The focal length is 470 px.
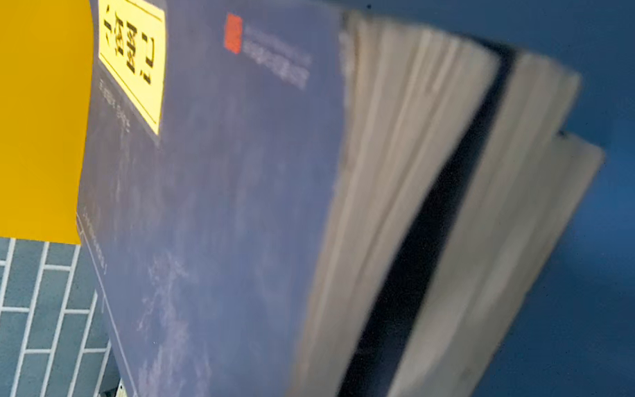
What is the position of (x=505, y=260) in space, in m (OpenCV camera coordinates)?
(0.030, 0.010, 0.087)

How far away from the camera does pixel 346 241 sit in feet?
0.215

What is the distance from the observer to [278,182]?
75 mm

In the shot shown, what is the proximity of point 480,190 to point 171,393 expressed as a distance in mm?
88

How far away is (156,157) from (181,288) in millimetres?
38

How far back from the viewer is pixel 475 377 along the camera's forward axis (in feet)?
0.334

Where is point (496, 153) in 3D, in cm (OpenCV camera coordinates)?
(2.3, -0.6, 6.8)

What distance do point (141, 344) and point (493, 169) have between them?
0.112 m

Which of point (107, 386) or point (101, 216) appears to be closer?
point (101, 216)

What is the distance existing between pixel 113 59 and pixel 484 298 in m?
0.145

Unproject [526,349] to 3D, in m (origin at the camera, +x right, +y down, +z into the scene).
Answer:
(0.039, 0.028, 0.101)

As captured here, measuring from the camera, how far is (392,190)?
0.065 metres

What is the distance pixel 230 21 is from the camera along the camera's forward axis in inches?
3.45

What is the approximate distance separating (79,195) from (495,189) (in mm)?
204

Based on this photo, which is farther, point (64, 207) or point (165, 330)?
point (64, 207)

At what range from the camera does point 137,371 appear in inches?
5.48

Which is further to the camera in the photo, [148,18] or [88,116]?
[88,116]

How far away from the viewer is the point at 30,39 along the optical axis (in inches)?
7.17

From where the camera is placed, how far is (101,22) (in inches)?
7.01

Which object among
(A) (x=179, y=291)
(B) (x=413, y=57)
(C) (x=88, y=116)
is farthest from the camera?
(C) (x=88, y=116)

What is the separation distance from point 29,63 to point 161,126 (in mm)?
110

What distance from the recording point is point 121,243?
157 mm

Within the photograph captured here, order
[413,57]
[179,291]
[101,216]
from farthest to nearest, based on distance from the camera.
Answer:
[101,216]
[179,291]
[413,57]
